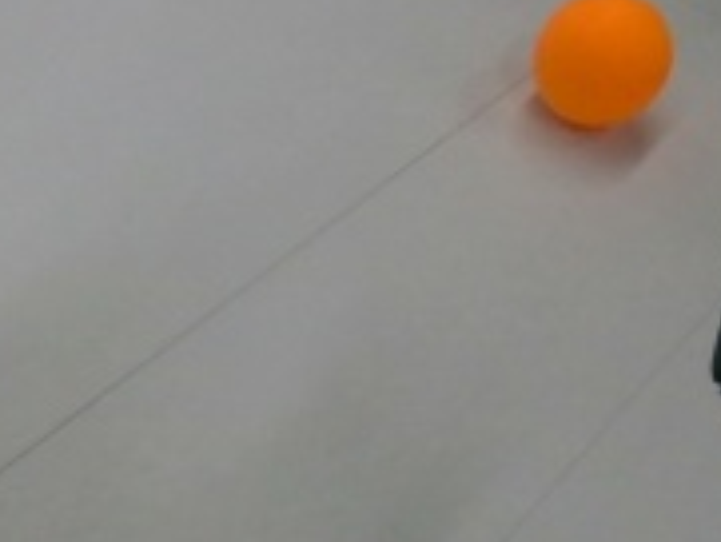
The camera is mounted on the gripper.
Q: Tell me how far into the scene the point at (137, 133) sits, measured from the camera.
A: 576 mm
B: 391 mm
C: 266 mm
A: C: 266 mm
Q: Range to the point at (587, 185)?
A: 270 mm
B: 167 mm
A: A: 270 mm
Q: Please compute the straight-line distance between the point at (169, 137) and the point at (348, 101).
A: 319 mm
B: 182 mm
C: 59 mm
D: 104 mm
A: C: 59 mm
Q: Estimate the camera's range to the point at (169, 137).
A: 534 mm
B: 187 mm
C: 376 mm
D: 265 mm
A: D: 265 mm
